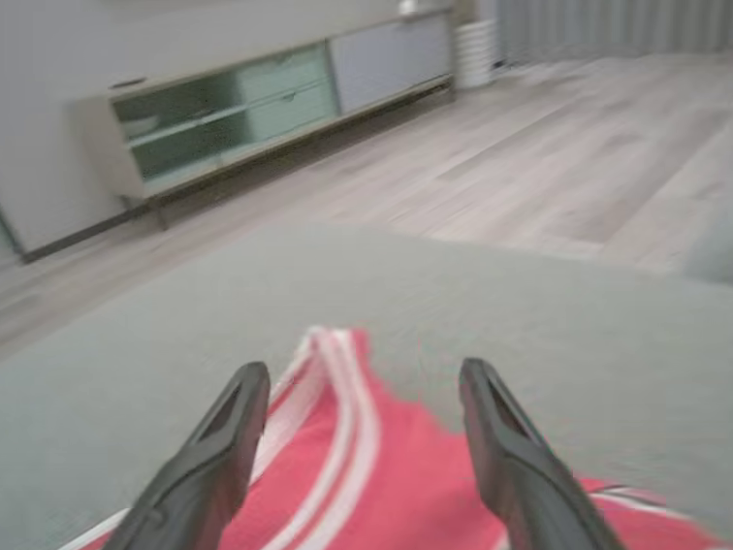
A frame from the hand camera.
- Camera distance of the surface at column 665, row 186? Roughly is fine. Use a full sentence.
- The surface at column 665, row 186 lies at roughly 1.3 metres from the camera.
- How much distance separates the camera from the surface at column 65, row 16? Roughly is fine. Use a full sentence.
- From where the picture was taken, the surface at column 65, row 16 is about 1.8 metres away.
- Depth of the surface at column 95, row 12 from the viewer? Roughly is fine. Use a full sentence.
- The z-distance from the camera to the surface at column 95, row 12 is 1.9 metres.
- camera to the surface at column 602, row 391 distance pls
Roughly is fine. Use a full sentence.
- The distance from the camera to the surface at column 602, row 391 comes out to 0.2 metres.
- Tell me the distance from the viewpoint to the surface at column 668, row 233. Roughly is fine. Use a full sentence.
- From the viewpoint of this photo, the surface at column 668, row 233 is 1.1 metres away.
- Give the 3D distance separating the garment at pixel column 366, row 540 and the surface at column 665, row 186. Roughly is fine. Use a full sentence.
- Measured in 3D, the distance from the garment at pixel column 366, row 540 to the surface at column 665, row 186 is 1.5 metres.
